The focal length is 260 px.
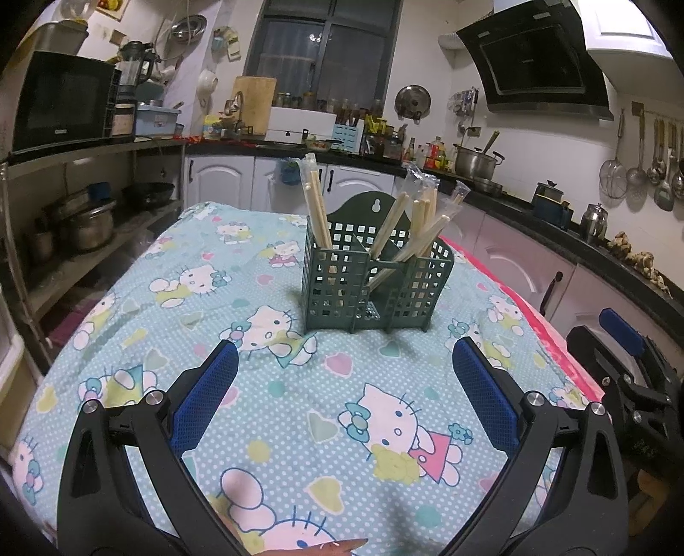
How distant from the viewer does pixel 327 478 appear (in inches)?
5.99

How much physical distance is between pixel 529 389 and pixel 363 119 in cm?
203.5

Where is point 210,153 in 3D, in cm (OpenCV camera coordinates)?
(-73.9, -66.9, 124.0)

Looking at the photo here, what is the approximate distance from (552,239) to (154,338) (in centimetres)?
79.4

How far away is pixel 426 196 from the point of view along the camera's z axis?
9.37 inches

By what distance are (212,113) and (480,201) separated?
6.200 ft

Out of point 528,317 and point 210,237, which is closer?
point 528,317

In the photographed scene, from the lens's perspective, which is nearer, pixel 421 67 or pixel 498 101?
pixel 498 101

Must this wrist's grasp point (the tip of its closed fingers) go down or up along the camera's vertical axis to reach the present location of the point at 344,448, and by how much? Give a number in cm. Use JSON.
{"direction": "down", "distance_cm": 10.7}

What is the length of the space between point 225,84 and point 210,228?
1.694m

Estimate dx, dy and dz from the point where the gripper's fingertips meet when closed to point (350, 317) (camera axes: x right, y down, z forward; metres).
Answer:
(0.011, 0.020, 0.188)

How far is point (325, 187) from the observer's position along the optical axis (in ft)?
4.786

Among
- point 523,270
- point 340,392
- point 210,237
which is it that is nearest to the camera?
point 340,392

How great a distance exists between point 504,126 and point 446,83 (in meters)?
0.853

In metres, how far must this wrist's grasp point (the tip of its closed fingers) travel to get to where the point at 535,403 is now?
0.095

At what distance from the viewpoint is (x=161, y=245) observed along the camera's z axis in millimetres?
432

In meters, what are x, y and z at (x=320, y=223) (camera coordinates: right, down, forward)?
(-0.020, -0.048, 0.252)

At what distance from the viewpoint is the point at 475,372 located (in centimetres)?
8.7

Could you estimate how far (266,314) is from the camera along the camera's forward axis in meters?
0.323

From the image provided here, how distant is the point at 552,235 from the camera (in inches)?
19.39

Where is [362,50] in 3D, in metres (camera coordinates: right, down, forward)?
(0.171, -1.845, 1.606)

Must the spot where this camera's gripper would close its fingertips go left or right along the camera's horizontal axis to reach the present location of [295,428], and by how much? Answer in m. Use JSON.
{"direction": "left", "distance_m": 0.038}

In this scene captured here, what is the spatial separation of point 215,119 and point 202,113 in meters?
0.129

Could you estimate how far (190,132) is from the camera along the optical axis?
1.385 m

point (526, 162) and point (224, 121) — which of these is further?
point (224, 121)

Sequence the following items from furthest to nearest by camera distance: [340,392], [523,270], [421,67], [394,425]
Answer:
[421,67]
[523,270]
[340,392]
[394,425]

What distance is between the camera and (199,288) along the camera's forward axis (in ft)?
1.121
